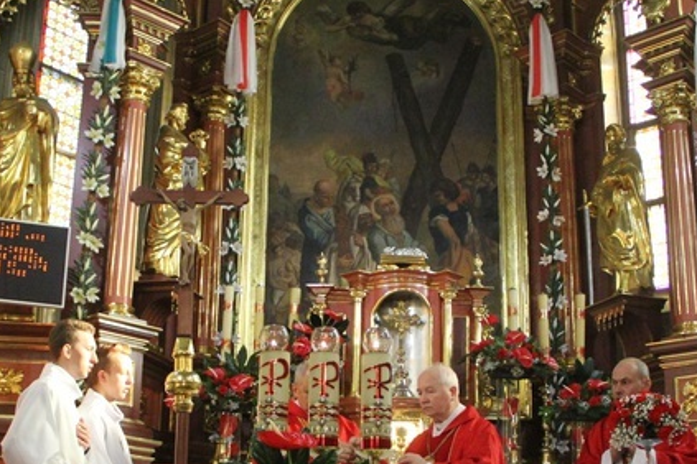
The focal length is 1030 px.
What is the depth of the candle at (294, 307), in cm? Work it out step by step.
Edges: (293, 286), (290, 327)
True size ≈ 35.8 cm
Size in pixels = √((293 - 290)² + (327 - 286)²) = 41 px
Depth = focal length × true size / size in pixels = 1030 × 35.8 / 41 = 899.4 cm
